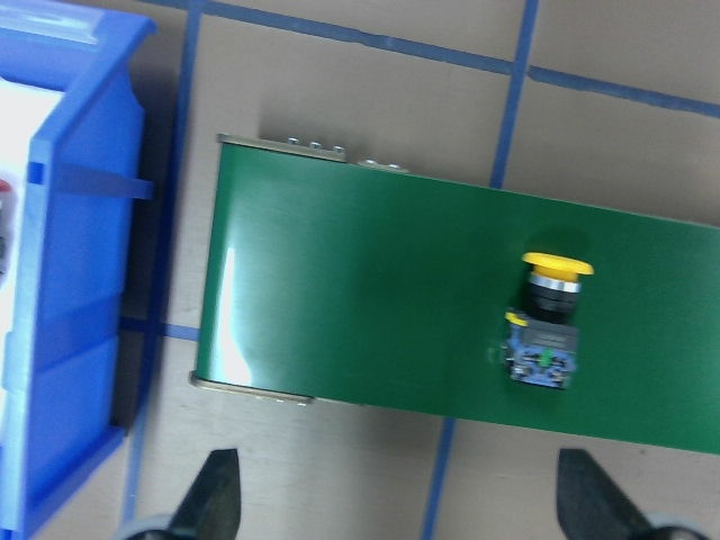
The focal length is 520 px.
(1) Which is more close to camera, point (x=61, y=232) or point (x=585, y=425)?
Solution: point (x=61, y=232)
(2) Camera-to-point (x=428, y=73) range in millimetres?
Solution: 385 mm
(3) Order point (x=218, y=45) and point (x=54, y=467) by distance to the camera: which is closest?
Solution: point (x=54, y=467)
(4) How far does point (x=566, y=461) lie from the point of view of this shot in millimetres?
Solution: 140 mm
(5) In this picture, how far from the camera is point (x=595, y=198) in millimetres?
Solution: 398 mm
